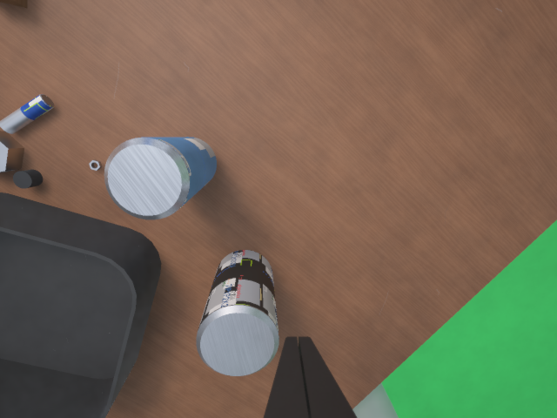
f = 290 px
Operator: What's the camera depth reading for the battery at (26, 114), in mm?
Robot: 279
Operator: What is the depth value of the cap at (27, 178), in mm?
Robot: 291
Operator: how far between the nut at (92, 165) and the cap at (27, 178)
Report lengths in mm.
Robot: 60
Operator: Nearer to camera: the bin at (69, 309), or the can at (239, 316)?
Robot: can
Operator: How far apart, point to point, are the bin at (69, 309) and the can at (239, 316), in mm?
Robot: 247
